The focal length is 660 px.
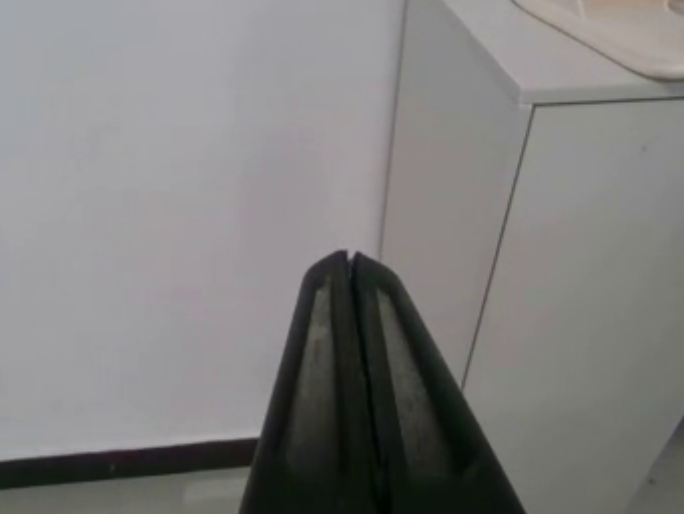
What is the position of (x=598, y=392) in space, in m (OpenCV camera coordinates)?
(0.212, 0.113, 0.551)

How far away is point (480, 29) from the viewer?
43.3 cm

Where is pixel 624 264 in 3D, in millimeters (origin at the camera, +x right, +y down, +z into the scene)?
(191, 5, 458)

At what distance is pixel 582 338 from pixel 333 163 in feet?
0.935

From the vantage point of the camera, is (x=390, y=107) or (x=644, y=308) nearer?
(x=644, y=308)

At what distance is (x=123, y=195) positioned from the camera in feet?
2.049

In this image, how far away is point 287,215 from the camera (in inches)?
26.51

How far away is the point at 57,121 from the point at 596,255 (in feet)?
1.486

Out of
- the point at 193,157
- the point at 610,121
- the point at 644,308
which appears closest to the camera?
the point at 610,121

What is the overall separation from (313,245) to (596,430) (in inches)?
12.79

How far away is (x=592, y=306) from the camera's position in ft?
1.568

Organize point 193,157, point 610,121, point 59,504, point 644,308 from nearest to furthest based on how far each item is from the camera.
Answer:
point 610,121 < point 644,308 < point 193,157 < point 59,504

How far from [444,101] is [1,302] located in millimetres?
491

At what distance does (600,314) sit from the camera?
48.6cm

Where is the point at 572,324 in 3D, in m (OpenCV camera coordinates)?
(0.167, 0.049, 0.486)

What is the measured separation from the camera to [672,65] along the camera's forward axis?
370 mm

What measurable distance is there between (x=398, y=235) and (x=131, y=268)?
10.88 inches

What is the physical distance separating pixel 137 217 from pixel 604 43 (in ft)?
1.433

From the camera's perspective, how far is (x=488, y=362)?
19.31 inches

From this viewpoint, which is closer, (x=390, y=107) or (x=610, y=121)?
(x=610, y=121)

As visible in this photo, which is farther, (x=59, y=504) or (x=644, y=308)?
(x=59, y=504)

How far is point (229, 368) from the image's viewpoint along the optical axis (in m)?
0.783

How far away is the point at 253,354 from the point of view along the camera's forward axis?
0.776 meters
